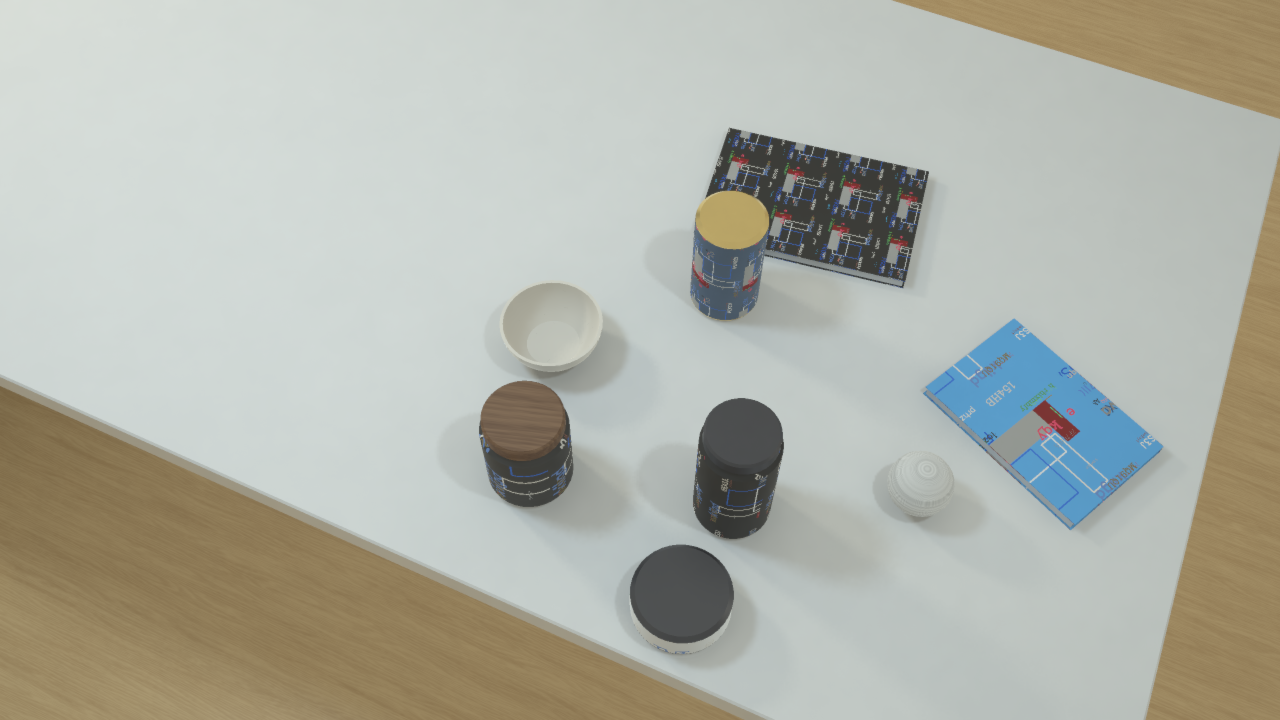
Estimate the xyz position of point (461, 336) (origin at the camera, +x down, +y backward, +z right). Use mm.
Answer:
(-22, -1174, -170)

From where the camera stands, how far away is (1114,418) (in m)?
1.116

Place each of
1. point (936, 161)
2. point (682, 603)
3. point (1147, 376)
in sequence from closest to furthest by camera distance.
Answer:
1. point (682, 603)
2. point (1147, 376)
3. point (936, 161)

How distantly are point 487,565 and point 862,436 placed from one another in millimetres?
355

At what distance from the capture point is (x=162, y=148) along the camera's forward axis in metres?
1.296

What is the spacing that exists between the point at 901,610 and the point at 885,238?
38.2 cm

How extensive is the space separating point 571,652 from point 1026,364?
0.818 m

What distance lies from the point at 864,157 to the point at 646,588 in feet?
1.750

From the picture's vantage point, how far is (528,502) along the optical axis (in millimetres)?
1066

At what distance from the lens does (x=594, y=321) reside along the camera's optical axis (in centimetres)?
115.4

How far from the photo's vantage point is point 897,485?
104.7 centimetres

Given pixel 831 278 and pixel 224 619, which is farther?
pixel 224 619

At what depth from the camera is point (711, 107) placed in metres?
1.331

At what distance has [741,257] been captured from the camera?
43.15 inches

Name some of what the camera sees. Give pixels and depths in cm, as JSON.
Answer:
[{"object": "can", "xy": [728, 254], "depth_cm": 109.1}, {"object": "bowl", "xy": [551, 325], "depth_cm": 117.6}]

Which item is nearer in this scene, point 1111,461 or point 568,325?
point 1111,461

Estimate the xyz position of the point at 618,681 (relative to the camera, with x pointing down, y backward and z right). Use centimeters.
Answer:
(43.7, -167.7, -2.9)

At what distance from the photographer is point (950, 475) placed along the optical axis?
3.434 ft
